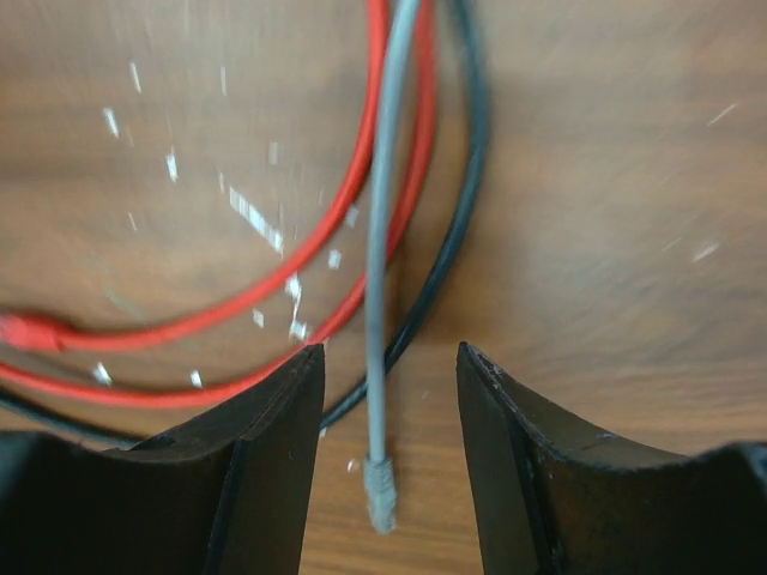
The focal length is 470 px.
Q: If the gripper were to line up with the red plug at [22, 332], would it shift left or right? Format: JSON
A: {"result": "left"}
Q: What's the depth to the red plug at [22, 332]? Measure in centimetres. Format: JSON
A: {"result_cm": 19.6}
